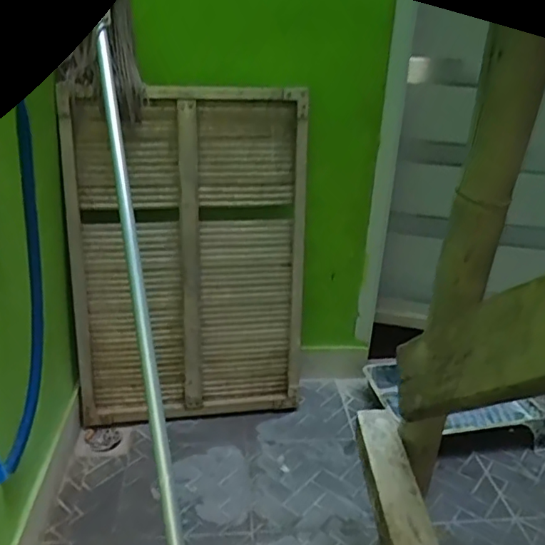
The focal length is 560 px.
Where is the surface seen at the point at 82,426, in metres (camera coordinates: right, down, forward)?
(-0.421, 0.342, 1.240)

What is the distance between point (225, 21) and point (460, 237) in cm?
108.3

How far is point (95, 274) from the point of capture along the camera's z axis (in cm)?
118.2

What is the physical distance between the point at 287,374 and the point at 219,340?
18.4 cm

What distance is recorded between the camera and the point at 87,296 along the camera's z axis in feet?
3.897

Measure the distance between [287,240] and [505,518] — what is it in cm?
68.5

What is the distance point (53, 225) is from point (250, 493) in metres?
0.654

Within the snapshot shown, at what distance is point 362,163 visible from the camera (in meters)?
1.251

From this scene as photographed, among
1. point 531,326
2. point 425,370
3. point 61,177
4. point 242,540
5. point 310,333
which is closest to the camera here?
point 531,326

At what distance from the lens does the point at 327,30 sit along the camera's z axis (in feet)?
4.069

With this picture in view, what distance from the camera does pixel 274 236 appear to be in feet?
3.999

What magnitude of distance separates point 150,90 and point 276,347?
61.3 centimetres

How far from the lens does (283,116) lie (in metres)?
1.157

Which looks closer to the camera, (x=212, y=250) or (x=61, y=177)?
(x=61, y=177)

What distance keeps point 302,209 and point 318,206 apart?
0.465 ft

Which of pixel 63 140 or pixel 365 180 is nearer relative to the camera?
pixel 63 140

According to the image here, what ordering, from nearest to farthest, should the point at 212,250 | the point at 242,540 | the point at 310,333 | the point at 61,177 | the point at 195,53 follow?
the point at 242,540 < the point at 61,177 < the point at 212,250 < the point at 310,333 < the point at 195,53

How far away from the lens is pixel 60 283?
45.24 inches

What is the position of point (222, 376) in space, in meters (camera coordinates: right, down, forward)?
(-0.114, 0.238, 1.285)

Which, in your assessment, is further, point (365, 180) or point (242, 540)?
point (365, 180)

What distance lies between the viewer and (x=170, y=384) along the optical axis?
1.270 metres

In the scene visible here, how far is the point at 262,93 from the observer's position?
3.711 ft

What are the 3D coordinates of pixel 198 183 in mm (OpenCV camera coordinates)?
(-152, -183, 1151)
